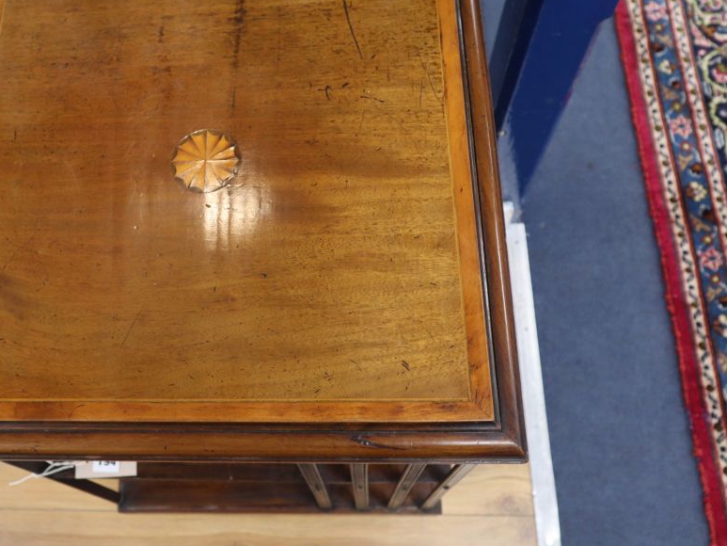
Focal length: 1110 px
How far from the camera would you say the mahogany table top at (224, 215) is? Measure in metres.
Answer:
about 0.869 metres
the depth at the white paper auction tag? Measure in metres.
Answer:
about 1.120 metres
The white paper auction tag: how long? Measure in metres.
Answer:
about 0.062 metres
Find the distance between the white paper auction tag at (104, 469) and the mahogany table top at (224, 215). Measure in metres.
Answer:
about 0.378 metres
